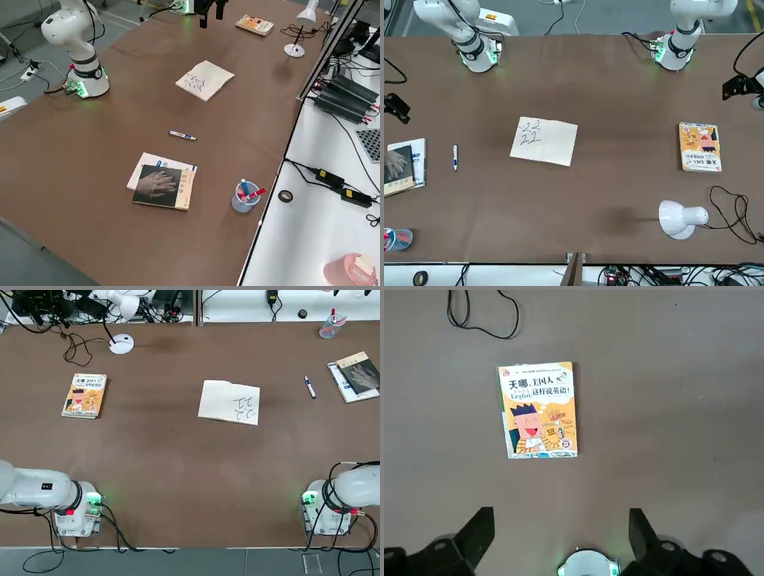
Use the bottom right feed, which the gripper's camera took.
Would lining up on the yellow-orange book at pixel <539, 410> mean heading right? No.
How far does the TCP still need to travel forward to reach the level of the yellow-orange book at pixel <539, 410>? 0.431 meters.
